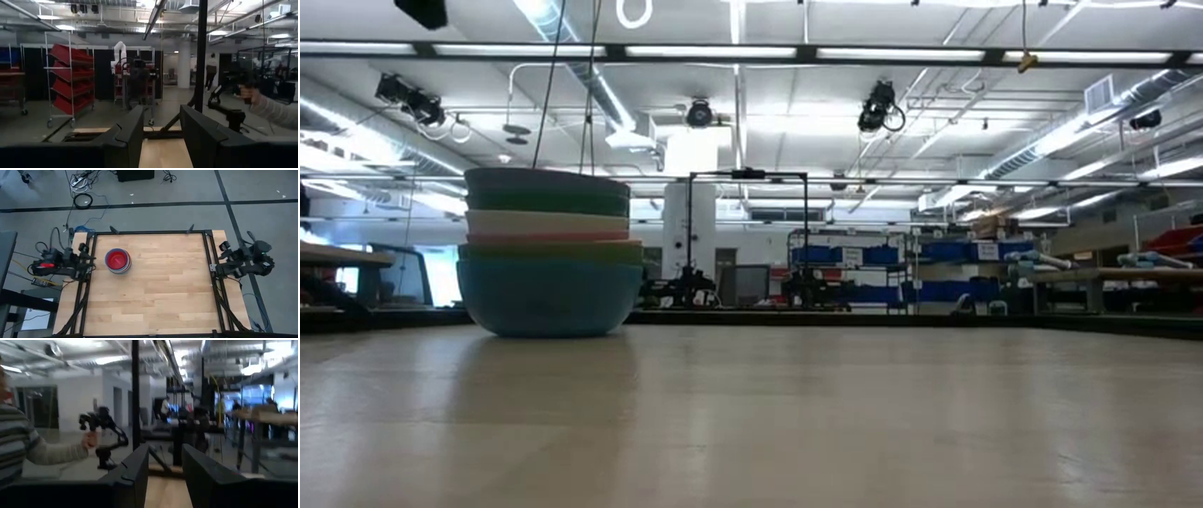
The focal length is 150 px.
- What's the range from the camera to the red-binned rack at x=70, y=77? Report lengths in metres.
= 2.67
- how far away is the spot at pixel x=15, y=85 from the camera in this shot
Report lengths in metres.
= 3.21
- Say which is nearer to the lens: the spot at pixel x=37, y=66 or the spot at pixel x=9, y=116.
= spot at pixel x=9, y=116
